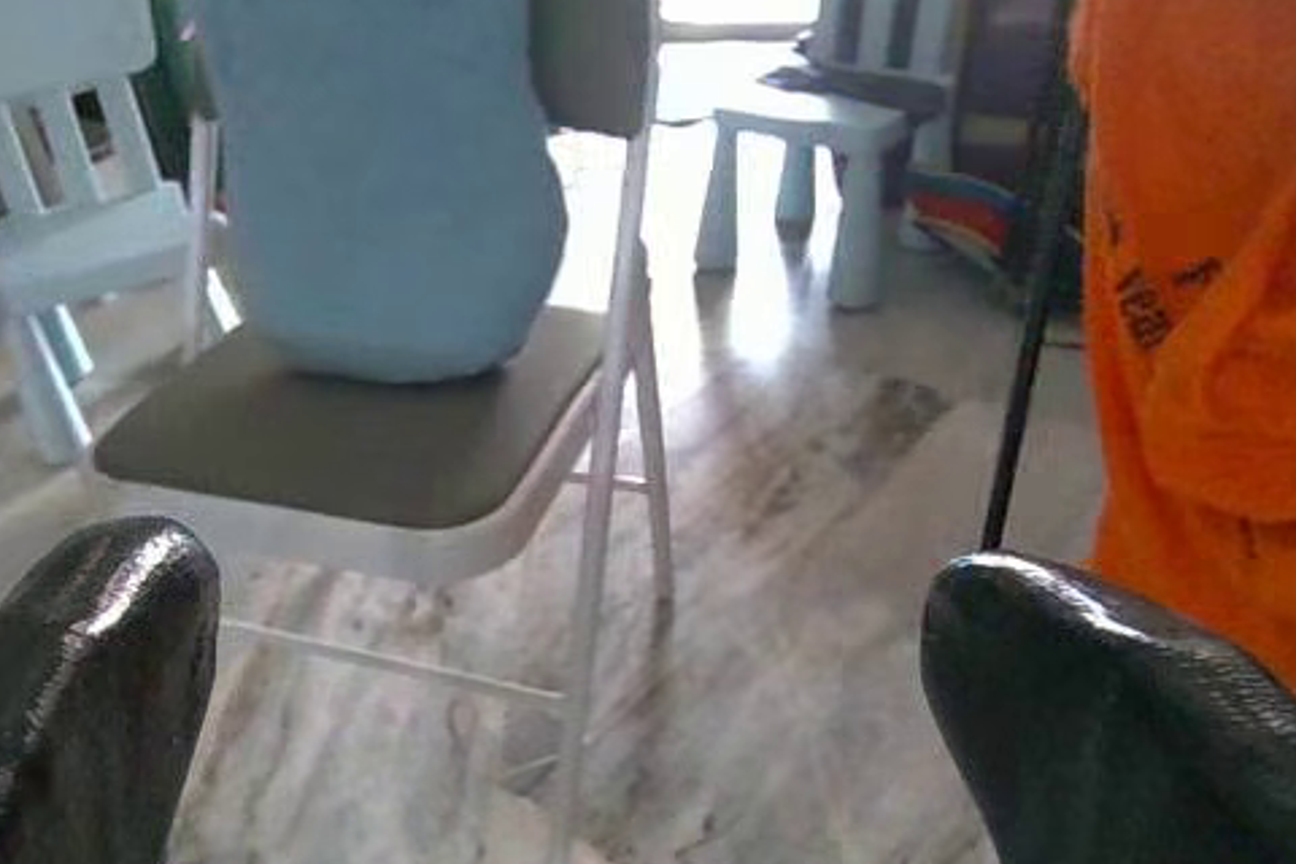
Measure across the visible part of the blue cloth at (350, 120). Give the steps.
Actual span ≈ 26.0 cm
Endpoints: (224, 136), (535, 98)
Span in the image = √((535 − 224)² + (136 − 98)²) = 313 px
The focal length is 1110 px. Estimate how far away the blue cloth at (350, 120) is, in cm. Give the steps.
Distance from the camera = focal length × actual span / span in the image = 1110 × 26.0 / 313 = 92.2 cm
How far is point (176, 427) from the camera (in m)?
0.877
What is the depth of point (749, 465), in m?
1.451
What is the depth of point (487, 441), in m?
0.833
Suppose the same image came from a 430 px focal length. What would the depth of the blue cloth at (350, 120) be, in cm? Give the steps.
Distance from the camera = focal length × actual span / span in the image = 430 × 26.0 / 313 = 35.7 cm
